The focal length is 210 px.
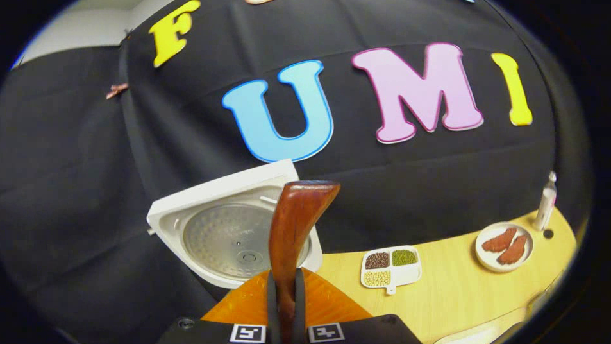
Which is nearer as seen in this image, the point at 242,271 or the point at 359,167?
the point at 242,271

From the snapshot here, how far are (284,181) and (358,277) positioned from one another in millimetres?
421

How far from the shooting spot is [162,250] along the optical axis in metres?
0.623

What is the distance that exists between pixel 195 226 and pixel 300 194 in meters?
0.221

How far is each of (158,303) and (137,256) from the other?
304mm

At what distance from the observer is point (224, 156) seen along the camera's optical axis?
62.8cm

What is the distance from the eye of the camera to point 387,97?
50.4cm

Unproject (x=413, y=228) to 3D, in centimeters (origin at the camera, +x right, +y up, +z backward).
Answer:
(37.2, -21.3, -60.7)

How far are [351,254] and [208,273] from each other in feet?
1.431

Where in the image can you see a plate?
(504, 246)

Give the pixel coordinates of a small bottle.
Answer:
[547, 201]

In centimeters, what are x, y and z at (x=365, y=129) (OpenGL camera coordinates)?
(17.0, 13.3, -54.8)

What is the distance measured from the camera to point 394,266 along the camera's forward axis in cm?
45.3

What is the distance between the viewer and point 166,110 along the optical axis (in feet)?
1.894

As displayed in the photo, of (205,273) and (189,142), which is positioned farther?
(189,142)

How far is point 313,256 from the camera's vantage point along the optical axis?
0.958 feet

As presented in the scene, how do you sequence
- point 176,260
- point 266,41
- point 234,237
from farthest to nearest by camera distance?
point 176,260 → point 266,41 → point 234,237

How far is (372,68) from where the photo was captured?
481 mm

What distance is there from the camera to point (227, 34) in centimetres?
47.6
